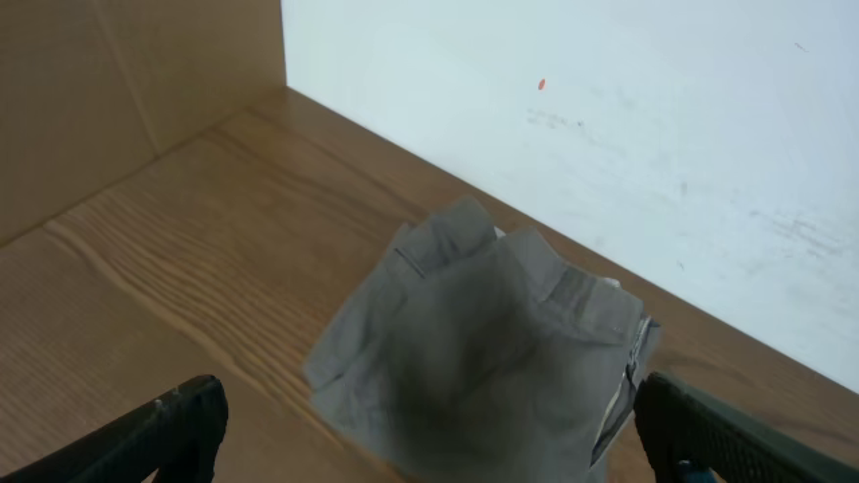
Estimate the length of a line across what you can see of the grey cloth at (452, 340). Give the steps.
True size ≈ 25.2 cm
Endpoints: (362, 283), (611, 440)
Apparent size = √((611 - 362)² + (440 - 283)²) = 294 px
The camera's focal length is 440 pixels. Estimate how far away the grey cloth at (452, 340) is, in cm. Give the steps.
Depth = focal length × true size / apparent size = 440 × 25.2 / 294 = 37.7 cm
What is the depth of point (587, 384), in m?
0.354
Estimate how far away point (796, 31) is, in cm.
33.3
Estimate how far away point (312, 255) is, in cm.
47.0
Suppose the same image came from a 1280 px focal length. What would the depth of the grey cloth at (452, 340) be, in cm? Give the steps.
Depth = focal length × true size / apparent size = 1280 × 25.2 / 294 = 109.7 cm
